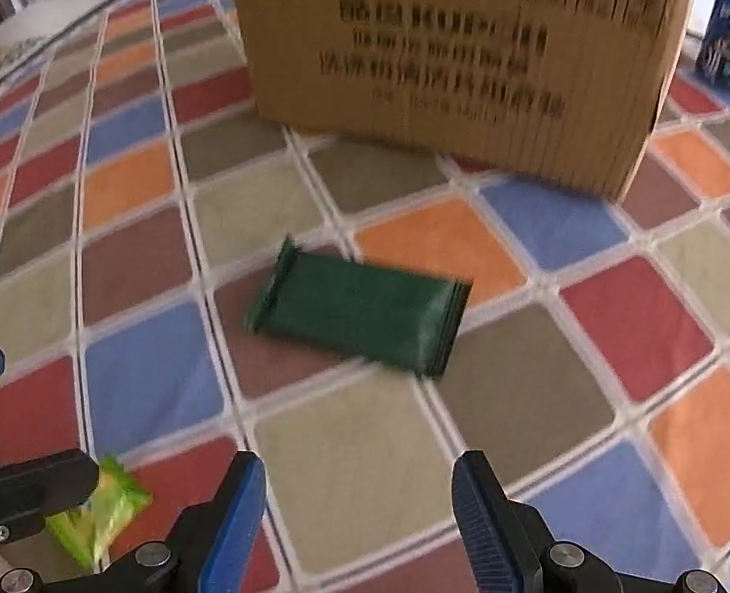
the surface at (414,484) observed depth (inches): 6.6
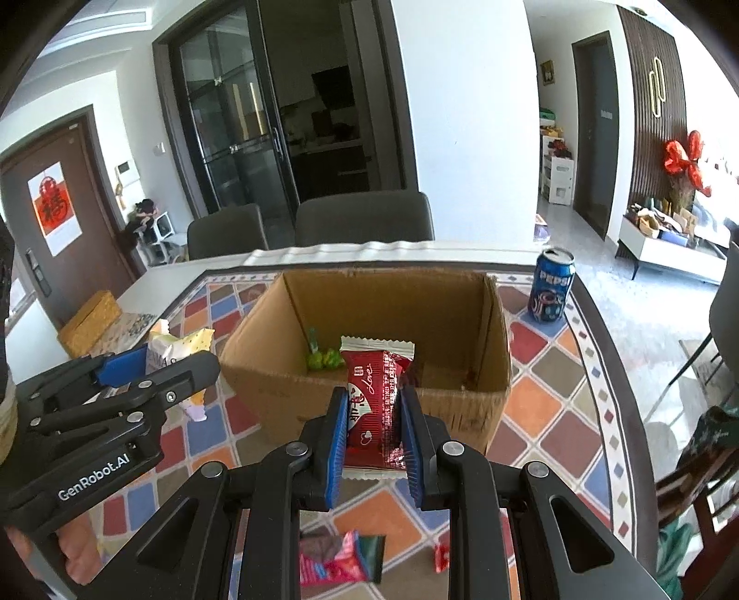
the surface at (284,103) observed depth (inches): 104.9
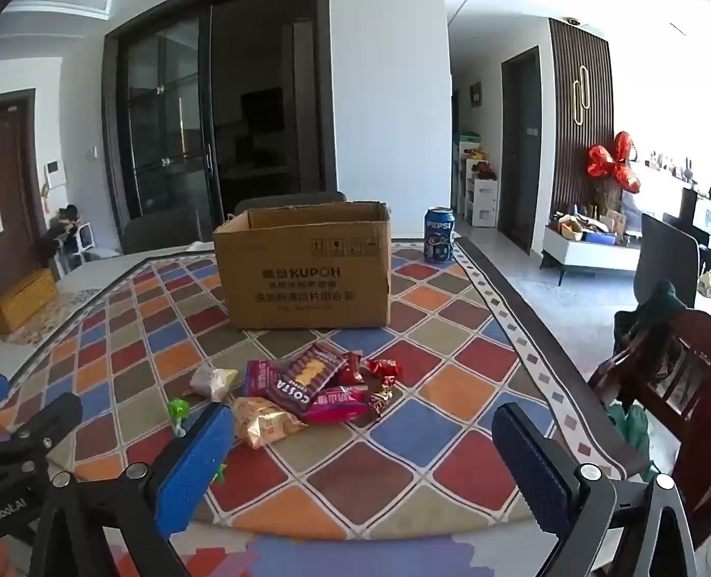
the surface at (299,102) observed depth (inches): 59.9
